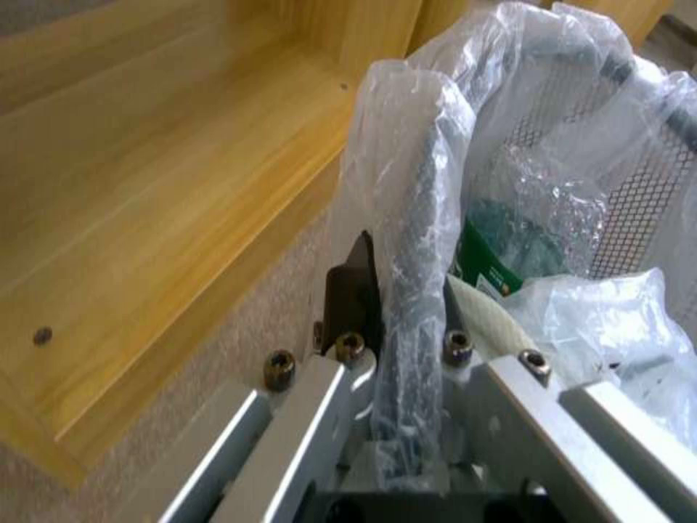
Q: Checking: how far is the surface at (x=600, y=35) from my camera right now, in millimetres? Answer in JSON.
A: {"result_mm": 133}
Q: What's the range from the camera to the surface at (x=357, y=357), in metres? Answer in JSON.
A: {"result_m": 0.100}
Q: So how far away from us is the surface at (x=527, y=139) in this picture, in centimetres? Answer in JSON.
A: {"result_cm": 16.3}
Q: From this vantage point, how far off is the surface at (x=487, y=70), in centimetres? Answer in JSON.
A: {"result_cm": 11.9}
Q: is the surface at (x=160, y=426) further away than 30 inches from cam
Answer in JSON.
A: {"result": false}
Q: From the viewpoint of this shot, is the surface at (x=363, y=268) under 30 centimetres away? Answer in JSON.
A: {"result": true}
